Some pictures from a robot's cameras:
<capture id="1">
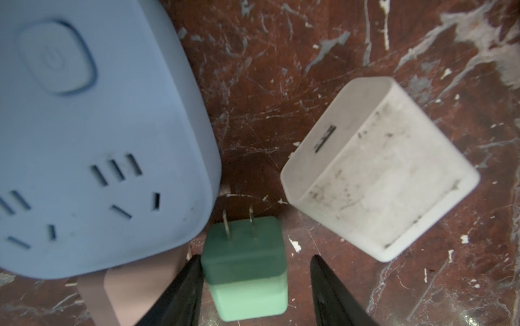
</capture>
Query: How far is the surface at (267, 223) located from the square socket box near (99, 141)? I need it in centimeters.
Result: 7.9 cm.
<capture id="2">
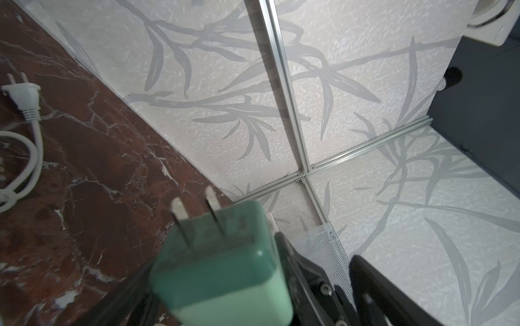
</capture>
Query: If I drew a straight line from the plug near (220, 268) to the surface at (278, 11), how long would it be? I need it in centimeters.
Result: 50.5 cm.
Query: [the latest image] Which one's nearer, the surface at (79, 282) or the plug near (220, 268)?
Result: The plug near (220, 268).
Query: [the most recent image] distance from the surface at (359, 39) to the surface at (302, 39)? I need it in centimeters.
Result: 17.2 cm.
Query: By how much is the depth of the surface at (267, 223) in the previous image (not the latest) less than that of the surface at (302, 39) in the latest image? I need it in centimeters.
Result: 37.0 cm.
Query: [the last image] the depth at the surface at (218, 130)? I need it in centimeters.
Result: 61.1 cm.
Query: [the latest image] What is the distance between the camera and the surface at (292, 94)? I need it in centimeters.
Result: 53.2 cm.
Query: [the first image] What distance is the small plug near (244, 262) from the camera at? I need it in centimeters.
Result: 8.6 cm.
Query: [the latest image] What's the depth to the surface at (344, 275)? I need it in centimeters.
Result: 61.0 cm.
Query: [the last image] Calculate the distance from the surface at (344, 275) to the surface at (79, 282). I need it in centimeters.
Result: 67.2 cm.
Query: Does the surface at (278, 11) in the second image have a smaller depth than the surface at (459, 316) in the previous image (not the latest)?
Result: No.
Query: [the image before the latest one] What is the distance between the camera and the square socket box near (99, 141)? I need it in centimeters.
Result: 5.7 cm.
